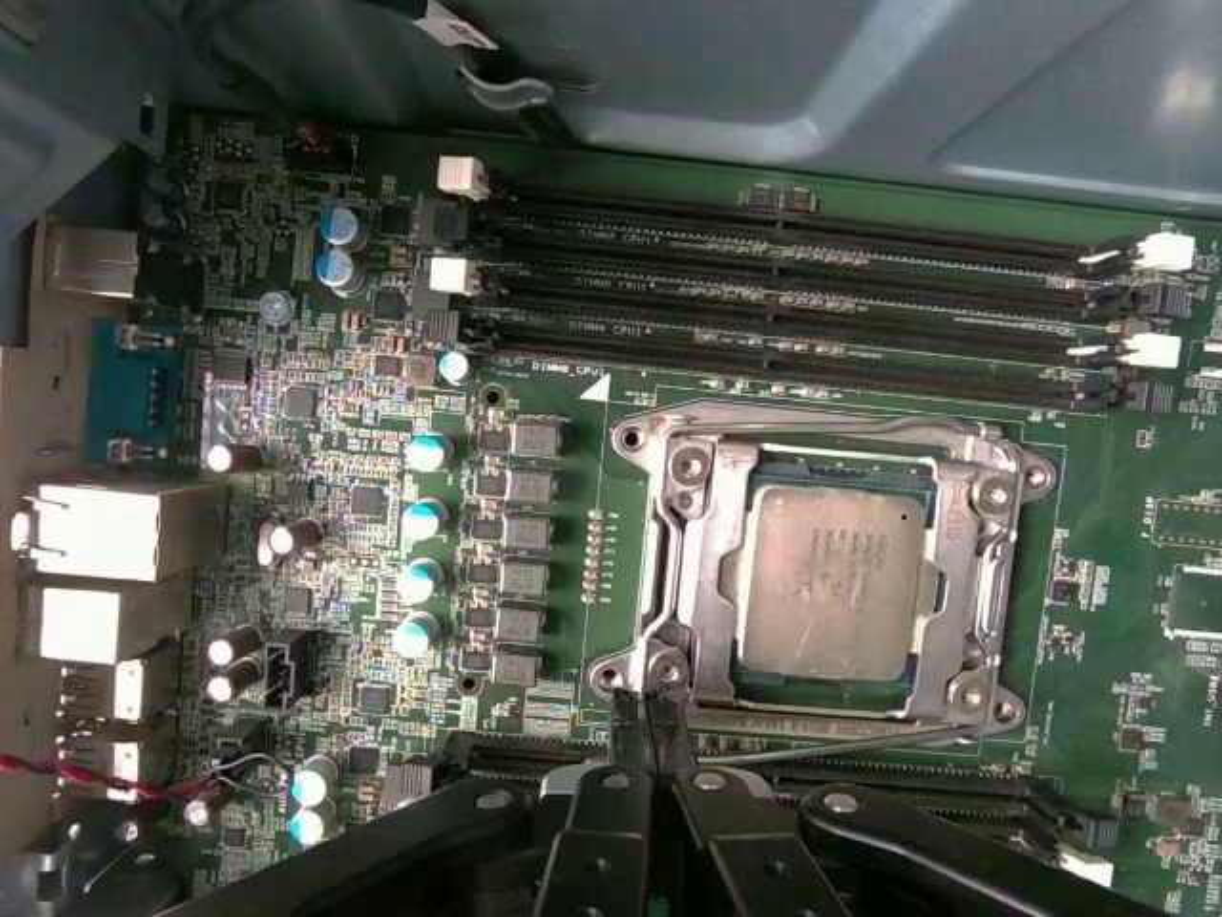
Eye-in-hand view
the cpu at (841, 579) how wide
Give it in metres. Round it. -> 0.04 metres
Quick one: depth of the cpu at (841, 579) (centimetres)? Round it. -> 17 centimetres
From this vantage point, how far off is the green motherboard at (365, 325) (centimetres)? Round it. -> 17 centimetres
